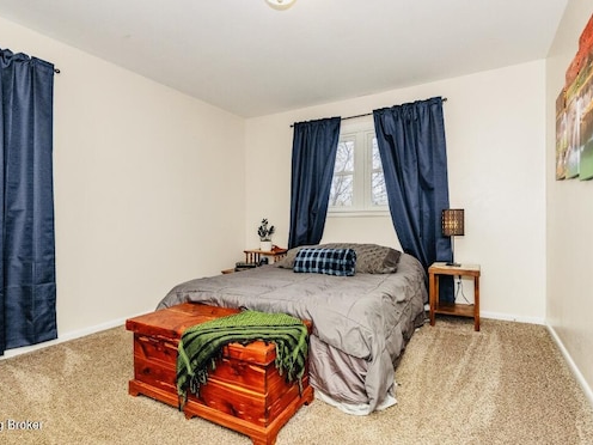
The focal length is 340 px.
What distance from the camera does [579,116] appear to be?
6.09 feet

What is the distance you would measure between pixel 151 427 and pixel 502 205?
327cm

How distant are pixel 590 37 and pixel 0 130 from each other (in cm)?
359

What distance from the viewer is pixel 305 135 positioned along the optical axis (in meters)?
4.10

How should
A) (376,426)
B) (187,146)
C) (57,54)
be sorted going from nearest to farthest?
(376,426) < (57,54) < (187,146)

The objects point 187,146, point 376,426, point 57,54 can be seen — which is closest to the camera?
point 376,426

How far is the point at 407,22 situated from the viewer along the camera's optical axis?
240 centimetres

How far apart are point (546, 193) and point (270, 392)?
2.94 meters

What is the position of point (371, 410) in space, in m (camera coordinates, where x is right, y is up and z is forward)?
(0.37, -0.93, 1.65)

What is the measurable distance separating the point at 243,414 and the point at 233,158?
11.5 feet

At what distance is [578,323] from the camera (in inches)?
76.4

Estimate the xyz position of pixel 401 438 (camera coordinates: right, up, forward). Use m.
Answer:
(0.46, -0.96, 1.47)

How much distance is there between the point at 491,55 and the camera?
114 inches

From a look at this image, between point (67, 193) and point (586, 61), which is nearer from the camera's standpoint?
point (586, 61)

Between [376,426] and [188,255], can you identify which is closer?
[376,426]

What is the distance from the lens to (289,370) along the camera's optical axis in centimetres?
160

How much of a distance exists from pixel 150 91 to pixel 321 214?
2.23m

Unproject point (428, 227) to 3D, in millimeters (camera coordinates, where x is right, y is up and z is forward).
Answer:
(1341, -55, 3358)

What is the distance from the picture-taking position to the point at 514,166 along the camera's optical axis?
3.09 m

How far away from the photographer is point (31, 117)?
251cm

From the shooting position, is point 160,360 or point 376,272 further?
point 376,272

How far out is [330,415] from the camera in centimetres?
167

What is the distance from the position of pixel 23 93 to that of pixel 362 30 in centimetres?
250
